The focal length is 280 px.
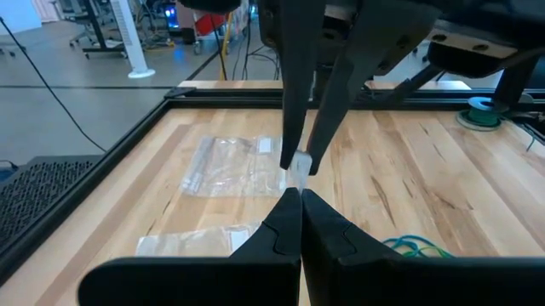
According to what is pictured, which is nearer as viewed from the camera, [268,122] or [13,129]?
[268,122]

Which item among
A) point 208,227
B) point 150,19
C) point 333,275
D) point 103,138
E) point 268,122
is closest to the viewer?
point 333,275

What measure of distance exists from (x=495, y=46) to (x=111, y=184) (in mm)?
475

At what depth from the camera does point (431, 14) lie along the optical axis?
108mm

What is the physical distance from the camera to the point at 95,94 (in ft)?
8.955

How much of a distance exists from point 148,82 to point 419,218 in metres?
3.146

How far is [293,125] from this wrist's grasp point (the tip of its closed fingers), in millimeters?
35

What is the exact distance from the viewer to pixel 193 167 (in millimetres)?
451

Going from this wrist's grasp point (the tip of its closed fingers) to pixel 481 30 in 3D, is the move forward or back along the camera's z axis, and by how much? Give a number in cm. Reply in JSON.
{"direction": "forward", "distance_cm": 1.9}

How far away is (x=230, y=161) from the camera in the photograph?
463 mm

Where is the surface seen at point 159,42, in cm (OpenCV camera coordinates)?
(-161.8, -158.8, 385.6)

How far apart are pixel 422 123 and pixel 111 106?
8.591 feet

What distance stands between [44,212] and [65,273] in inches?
4.27

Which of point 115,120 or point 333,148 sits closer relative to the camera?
point 333,148

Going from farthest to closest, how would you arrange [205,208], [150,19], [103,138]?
[150,19]
[103,138]
[205,208]

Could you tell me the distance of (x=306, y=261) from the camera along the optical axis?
85 mm

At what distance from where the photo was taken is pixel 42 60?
387.8cm

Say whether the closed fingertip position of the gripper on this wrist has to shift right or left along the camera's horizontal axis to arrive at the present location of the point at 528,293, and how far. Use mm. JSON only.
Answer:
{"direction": "right", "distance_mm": 24}

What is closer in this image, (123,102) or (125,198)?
(125,198)

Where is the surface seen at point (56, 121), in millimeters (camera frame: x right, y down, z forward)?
(-1815, -288, 2272)

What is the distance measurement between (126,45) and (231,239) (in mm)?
3346

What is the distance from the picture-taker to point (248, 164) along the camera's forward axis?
1.490 feet

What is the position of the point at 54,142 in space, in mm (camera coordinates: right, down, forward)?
(-1594, -96, 1980)

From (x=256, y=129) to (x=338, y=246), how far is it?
49.4cm

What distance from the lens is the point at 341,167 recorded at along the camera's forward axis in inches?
17.26

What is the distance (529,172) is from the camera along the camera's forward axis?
0.408 meters

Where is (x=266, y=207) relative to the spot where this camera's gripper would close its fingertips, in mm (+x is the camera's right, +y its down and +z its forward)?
(-22, 51, 262)
